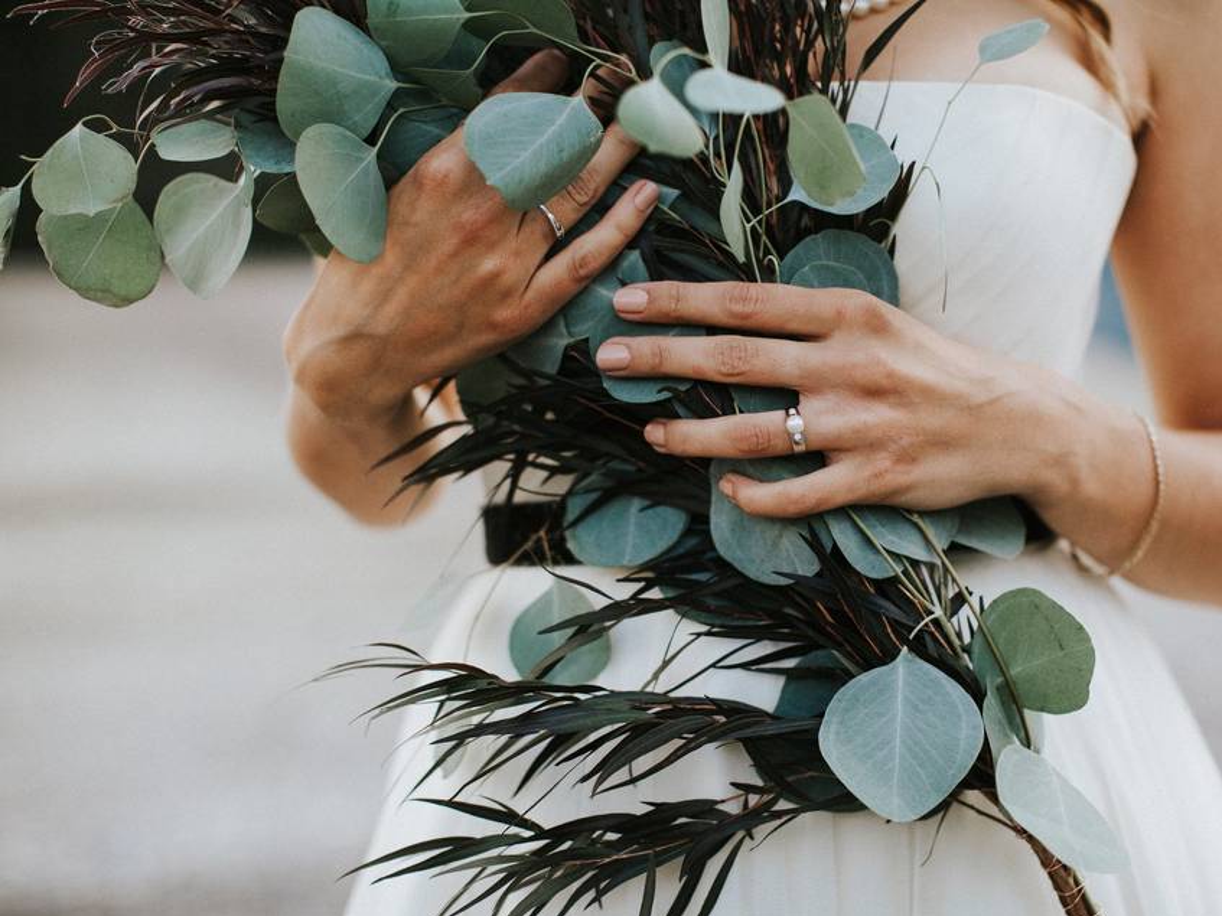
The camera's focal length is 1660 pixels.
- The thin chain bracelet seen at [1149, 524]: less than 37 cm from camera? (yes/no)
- No
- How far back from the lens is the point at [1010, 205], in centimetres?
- 57.4 cm
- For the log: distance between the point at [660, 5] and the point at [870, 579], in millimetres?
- 179 mm
